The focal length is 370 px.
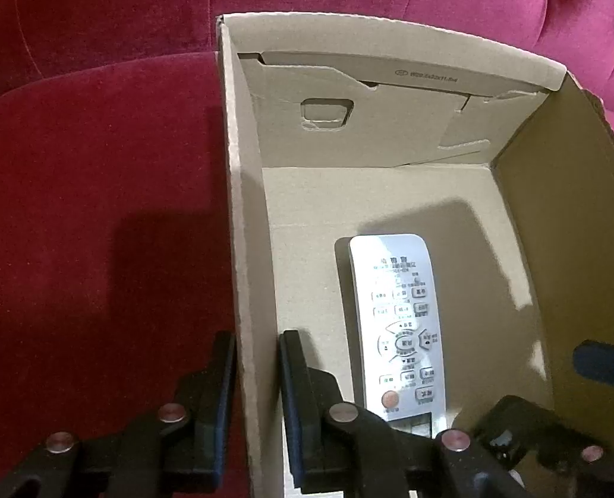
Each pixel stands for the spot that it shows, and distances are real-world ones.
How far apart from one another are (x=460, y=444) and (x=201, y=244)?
183 mm

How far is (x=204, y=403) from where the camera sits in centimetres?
7.9

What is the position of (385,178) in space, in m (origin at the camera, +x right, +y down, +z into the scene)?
(0.056, -0.049, 0.250)

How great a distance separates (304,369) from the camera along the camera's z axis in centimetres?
10.0

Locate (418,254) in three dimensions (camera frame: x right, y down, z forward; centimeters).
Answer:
(6.4, 0.3, 20.2)

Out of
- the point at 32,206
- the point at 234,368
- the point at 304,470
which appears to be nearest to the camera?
the point at 304,470

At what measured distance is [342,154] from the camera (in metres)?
0.235

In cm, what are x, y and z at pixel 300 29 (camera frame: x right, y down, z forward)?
(0.0, -9.9, 14.5)

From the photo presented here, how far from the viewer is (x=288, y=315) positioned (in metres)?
0.203

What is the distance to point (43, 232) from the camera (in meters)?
0.201

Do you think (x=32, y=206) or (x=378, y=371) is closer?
(x=378, y=371)

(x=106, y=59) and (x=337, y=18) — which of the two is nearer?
(x=337, y=18)

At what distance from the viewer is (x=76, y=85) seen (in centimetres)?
26.8

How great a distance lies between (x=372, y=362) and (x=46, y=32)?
39.0 centimetres

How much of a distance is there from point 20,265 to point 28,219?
0.037m

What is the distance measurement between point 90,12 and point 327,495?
0.414 metres

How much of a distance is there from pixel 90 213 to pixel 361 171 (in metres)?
0.188

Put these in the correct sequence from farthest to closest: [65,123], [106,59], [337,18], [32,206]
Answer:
[106,59] > [65,123] > [32,206] > [337,18]

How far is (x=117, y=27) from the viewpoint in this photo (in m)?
0.260

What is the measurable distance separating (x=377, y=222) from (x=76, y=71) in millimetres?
321

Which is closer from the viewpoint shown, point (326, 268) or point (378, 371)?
point (378, 371)

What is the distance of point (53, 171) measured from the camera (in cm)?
22.3

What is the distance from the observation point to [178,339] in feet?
0.618
